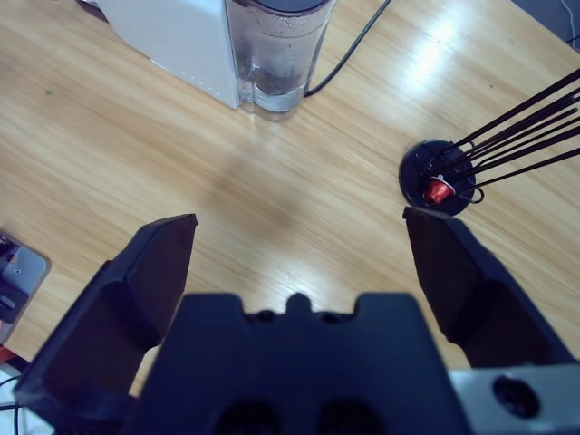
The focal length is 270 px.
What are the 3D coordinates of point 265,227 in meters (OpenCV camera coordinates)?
(-0.041, -0.003, 0.342)

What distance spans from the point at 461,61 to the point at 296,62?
1.020 feet

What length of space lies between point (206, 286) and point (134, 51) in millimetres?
316

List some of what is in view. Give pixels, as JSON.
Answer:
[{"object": "black capsule stand", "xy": [439, 177]}]

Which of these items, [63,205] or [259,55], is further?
[63,205]

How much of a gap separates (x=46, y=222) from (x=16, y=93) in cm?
17.0

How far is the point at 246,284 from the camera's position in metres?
0.332

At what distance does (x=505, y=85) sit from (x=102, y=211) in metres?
0.599

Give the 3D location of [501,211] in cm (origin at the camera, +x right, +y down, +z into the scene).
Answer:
(29.8, -2.7, 39.1)

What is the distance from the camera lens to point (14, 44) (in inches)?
12.64

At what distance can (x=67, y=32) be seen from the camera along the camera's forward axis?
33.2 centimetres

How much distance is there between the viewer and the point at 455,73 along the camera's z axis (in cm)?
40.2

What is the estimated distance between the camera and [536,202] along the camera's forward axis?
400 millimetres

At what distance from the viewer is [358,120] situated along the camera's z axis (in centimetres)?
37.5

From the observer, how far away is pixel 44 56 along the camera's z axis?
0.325 meters

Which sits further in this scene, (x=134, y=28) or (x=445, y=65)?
(x=445, y=65)

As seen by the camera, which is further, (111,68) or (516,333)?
(111,68)

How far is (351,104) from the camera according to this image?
37.5 cm
